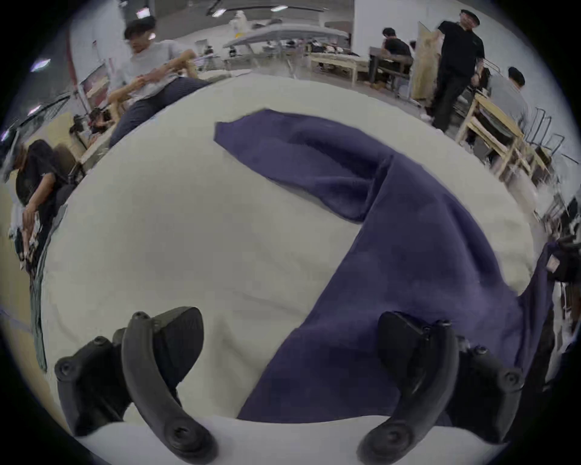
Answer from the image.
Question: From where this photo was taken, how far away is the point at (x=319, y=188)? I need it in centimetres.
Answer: 16.4 centimetres

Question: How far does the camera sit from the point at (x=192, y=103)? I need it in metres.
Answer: 0.407 metres

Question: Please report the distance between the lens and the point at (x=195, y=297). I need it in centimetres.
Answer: 12.1 centimetres

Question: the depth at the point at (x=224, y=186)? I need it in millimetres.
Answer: 178 millimetres

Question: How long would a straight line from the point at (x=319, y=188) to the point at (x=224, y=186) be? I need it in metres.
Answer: 0.103 metres

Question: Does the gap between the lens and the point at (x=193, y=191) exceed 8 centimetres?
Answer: yes

